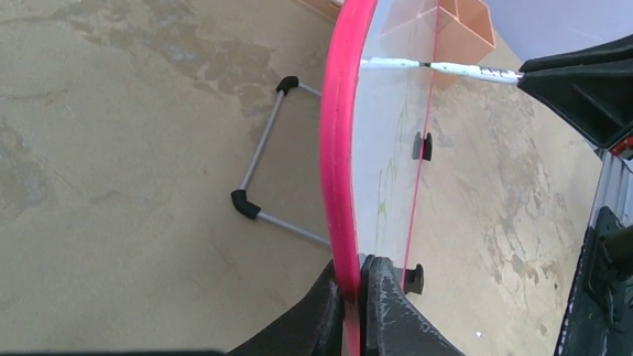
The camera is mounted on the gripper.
- Is the marker @ (476, 72) on the left or right of the gripper as seen in the photo?
- Right.
- Report the depth value at the marker @ (476, 72). Report lengths in millimeters.
- 357 millimeters.
